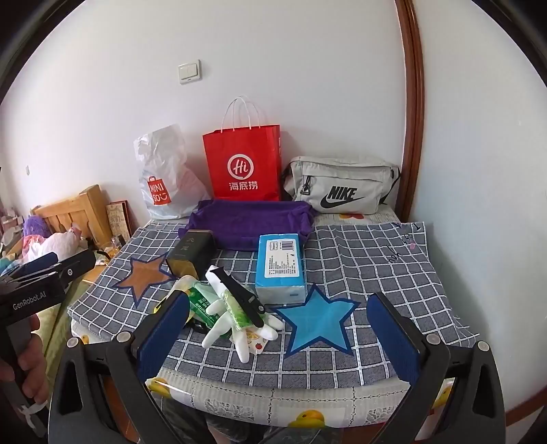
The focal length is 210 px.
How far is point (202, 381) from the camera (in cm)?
26.1
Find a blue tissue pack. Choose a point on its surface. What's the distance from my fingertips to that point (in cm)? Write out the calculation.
Where the fingertips would meet: pixel (279, 290), depth ~ 12.9 cm
Blue tissue pack: pixel (280, 282), depth ~ 37.0 cm
Ahead = object depth - fingertip depth = 37.0 - 12.9 = 24.1 cm
Right of the fingertips ~ 0.3 cm
Down from the fingertips ~ 5.4 cm
Distance = sqrt(ahead**2 + right**2 + down**2) = sqrt(24.1**2 + 0.3**2 + 5.4**2) = 24.7 cm
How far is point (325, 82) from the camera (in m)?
0.575
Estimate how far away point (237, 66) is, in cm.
55.6
